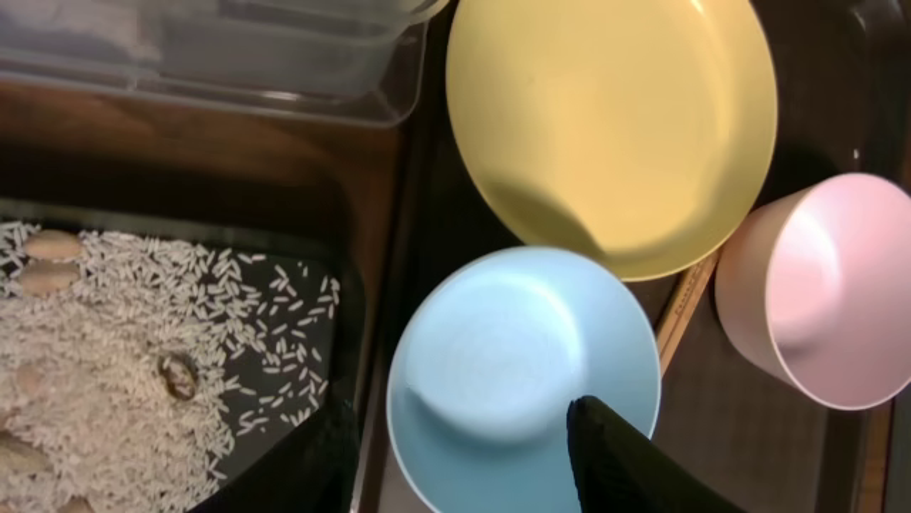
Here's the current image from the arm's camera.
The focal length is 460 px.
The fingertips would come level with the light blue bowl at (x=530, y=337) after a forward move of 124 mm.
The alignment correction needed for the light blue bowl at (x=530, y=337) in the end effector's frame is 37 mm to the right and 68 mm down.
